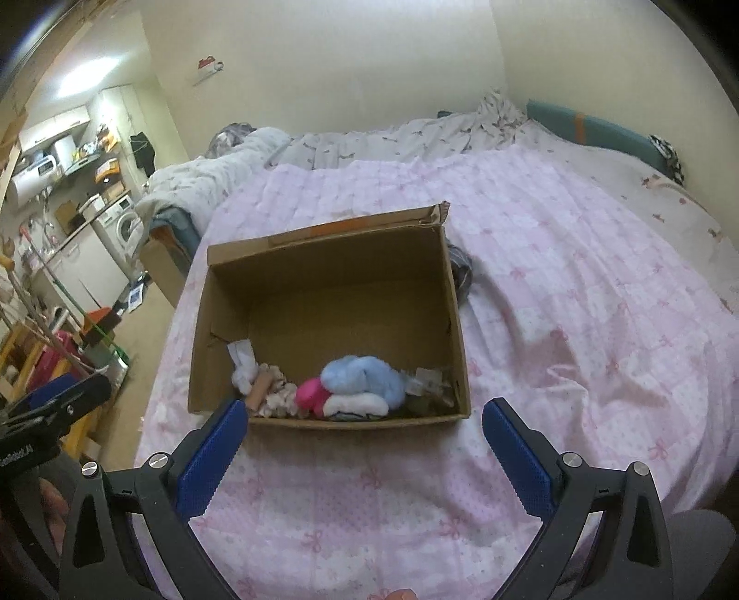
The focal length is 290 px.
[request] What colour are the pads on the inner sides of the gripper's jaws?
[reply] Dark blue.
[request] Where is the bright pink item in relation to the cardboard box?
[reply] The bright pink item is inside the cardboard box.
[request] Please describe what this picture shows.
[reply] A gripper with two padded jaws is held in front of an open cardboard box containing several soft items, on a bed with patterned covers, with a cluttered room and a washing machine in the background at the left.
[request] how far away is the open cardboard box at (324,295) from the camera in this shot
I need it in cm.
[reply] 37.1 centimetres
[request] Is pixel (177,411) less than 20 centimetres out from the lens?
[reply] no
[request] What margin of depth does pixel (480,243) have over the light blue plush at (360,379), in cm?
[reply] 19.2 centimetres
